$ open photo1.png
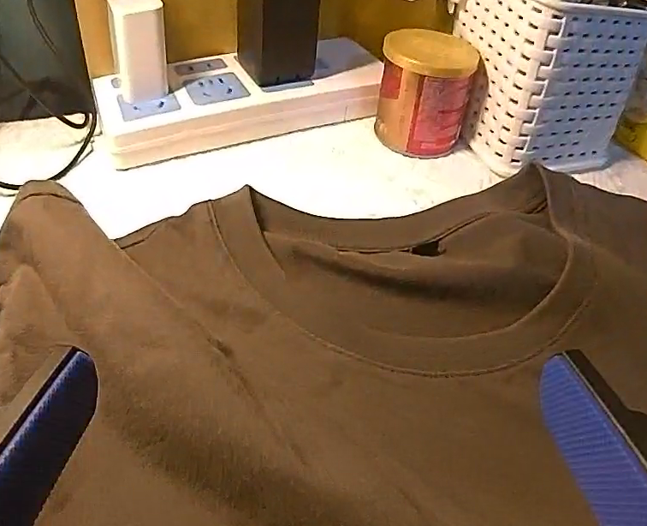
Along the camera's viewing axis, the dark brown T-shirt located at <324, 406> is 19.0 centimetres out.
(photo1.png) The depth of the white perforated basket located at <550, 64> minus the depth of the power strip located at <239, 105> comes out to -4.2 centimetres.
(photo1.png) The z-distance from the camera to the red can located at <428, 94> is 27.9 centimetres.
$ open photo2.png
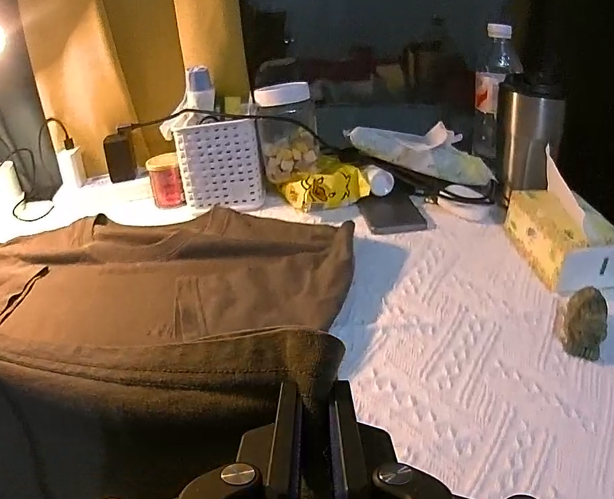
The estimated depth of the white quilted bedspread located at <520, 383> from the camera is 25.6 centimetres.
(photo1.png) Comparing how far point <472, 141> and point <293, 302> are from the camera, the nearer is point <293, 302>.
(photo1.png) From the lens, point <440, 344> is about 21.2 centimetres away.
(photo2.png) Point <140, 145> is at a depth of 55.9 centimetres.
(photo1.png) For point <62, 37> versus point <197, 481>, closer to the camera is point <197, 481>.
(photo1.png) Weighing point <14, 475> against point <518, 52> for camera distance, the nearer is point <14, 475>.
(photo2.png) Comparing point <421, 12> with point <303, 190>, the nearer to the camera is point <303, 190>.
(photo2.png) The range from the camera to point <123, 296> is 36.6 centimetres.
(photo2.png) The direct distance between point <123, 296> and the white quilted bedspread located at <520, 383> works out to 34.8 centimetres.
